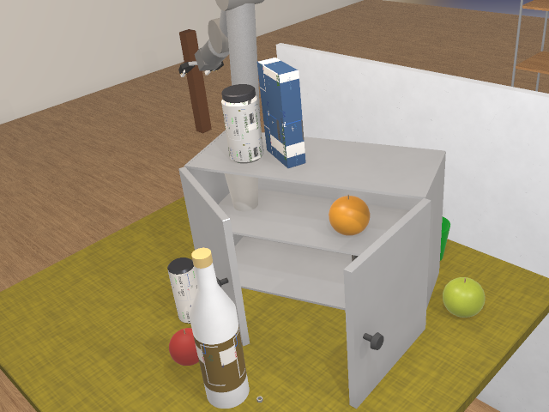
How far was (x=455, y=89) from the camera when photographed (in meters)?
1.415

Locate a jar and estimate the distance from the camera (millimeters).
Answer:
[242,123], 1140 millimeters

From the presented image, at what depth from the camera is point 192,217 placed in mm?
1223

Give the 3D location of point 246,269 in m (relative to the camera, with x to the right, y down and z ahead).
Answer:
(-0.063, 0.145, 1.367)

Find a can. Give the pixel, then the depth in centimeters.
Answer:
(183, 286), 118.2 centimeters

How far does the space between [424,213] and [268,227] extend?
359 mm

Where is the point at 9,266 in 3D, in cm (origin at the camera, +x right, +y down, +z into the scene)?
(-117.0, 26.6, 266.1)

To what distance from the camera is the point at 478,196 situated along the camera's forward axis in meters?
1.498

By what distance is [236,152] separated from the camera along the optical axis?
46.31 inches

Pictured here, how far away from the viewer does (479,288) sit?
3.763 feet

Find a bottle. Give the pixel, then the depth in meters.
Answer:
[217,337], 0.957 meters

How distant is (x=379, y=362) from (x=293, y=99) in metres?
0.486

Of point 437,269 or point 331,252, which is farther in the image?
point 331,252

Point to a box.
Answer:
[282, 111]

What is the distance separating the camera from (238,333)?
3.244 ft

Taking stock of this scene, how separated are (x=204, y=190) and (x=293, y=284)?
32.5cm

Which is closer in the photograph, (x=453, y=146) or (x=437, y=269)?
(x=437, y=269)

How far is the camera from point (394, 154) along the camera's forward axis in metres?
1.165

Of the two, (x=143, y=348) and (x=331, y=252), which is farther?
(x=331, y=252)

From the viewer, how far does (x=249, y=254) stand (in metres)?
1.417

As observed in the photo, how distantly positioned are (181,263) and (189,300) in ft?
0.257
